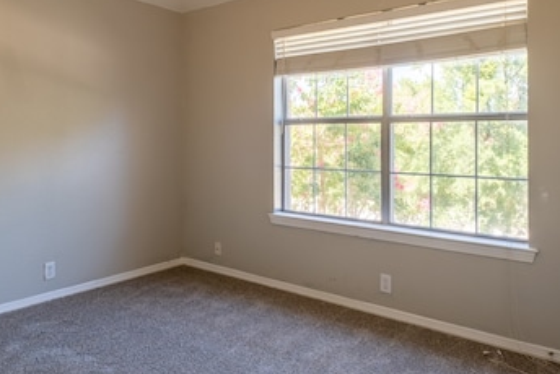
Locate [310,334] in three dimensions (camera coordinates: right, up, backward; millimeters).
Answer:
(187, -925, -2913)

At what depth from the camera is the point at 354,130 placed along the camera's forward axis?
3.35 m

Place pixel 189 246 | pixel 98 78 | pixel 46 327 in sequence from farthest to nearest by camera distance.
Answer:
pixel 189 246
pixel 98 78
pixel 46 327

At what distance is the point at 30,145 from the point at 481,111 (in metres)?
3.19

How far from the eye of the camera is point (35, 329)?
116 inches

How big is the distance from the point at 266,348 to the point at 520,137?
77.9 inches

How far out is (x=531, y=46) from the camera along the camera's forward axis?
246 centimetres

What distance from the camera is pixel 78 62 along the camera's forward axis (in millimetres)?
3438

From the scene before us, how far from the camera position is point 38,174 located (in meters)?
3.30

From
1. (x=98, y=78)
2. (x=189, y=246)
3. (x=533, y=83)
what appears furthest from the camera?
(x=189, y=246)

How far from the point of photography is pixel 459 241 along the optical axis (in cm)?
281

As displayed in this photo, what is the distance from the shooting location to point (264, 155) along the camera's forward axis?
3.75 meters

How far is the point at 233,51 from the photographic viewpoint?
12.6 ft

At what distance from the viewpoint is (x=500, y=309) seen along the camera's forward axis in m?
2.72

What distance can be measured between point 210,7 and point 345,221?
92.3 inches

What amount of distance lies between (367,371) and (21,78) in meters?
3.05

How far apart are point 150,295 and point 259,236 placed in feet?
3.28

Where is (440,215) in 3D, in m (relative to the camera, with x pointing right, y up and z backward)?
(1.07, -0.18, -2.99)

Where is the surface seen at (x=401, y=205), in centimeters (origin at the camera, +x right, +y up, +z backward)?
(86, -12, -316)

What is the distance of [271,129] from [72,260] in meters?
1.93

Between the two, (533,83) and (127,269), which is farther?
(127,269)

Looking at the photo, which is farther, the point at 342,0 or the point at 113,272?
the point at 113,272

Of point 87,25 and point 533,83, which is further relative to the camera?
point 87,25
